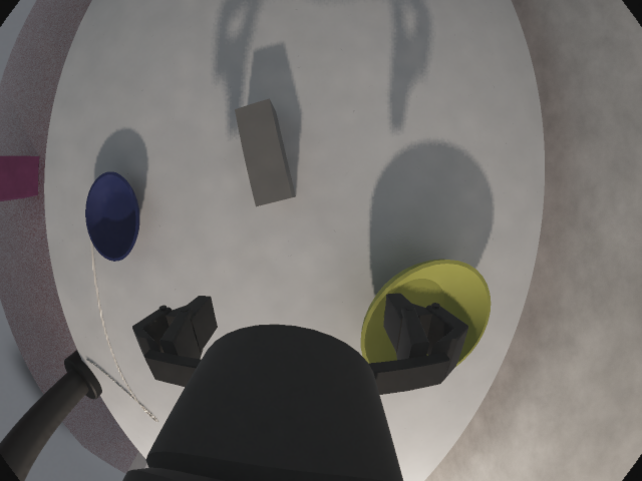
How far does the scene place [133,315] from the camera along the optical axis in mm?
202

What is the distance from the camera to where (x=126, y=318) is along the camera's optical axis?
0.203m

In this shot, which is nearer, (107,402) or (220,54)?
(220,54)

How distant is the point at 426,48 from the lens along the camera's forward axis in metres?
0.156

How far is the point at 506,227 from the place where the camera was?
19.1cm

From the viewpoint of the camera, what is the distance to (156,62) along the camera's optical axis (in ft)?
0.496

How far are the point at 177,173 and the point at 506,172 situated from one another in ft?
1.004

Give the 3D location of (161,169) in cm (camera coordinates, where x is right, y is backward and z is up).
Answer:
(-14.2, -17.4, 6.3)

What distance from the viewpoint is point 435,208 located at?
0.611ft

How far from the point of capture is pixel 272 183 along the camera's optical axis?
0.151m

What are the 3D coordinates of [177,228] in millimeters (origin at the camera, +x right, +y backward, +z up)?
(-127, -185, 10)

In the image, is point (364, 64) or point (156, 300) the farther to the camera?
point (156, 300)

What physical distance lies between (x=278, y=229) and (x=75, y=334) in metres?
0.381

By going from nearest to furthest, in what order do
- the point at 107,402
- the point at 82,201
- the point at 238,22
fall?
the point at 238,22 < the point at 82,201 < the point at 107,402

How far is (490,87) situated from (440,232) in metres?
0.162

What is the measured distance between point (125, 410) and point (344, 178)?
500 mm

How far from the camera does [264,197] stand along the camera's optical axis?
6.02 inches
